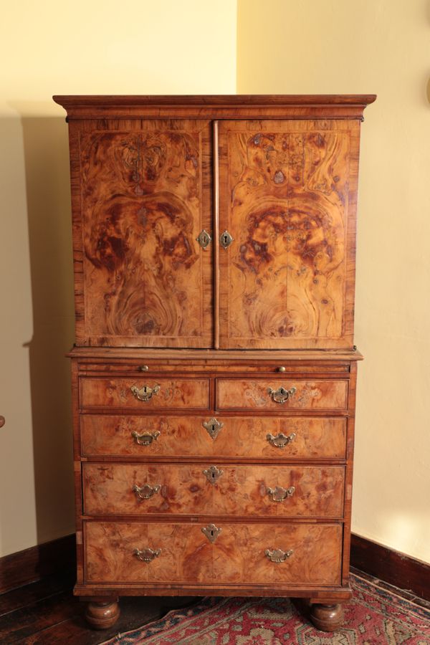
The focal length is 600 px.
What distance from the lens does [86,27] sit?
2660 mm

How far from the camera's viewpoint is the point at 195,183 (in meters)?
2.19

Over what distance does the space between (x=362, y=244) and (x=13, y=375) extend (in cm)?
165

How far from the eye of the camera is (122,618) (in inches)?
96.3

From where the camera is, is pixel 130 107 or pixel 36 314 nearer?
pixel 130 107

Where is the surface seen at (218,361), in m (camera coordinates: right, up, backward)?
(0.01, -0.14, -2.22)

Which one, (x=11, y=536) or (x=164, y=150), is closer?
(x=164, y=150)

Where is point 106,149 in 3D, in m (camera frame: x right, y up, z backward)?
(-0.39, 0.62, -2.17)

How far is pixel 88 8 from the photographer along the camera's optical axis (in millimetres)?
2652

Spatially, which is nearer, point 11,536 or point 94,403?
point 94,403

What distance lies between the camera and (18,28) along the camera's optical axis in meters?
2.49

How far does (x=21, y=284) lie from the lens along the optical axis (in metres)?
2.63

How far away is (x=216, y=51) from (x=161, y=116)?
44.3 inches

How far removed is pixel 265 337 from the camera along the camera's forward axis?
225cm

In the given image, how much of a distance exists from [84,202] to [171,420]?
0.86 metres

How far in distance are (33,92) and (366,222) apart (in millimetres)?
1542

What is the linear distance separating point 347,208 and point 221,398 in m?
0.83

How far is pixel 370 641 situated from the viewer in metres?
2.31

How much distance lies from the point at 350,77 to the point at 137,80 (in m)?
0.98

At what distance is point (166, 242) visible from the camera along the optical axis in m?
2.22

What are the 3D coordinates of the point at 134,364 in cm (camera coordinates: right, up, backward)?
(-30, -16, -223)
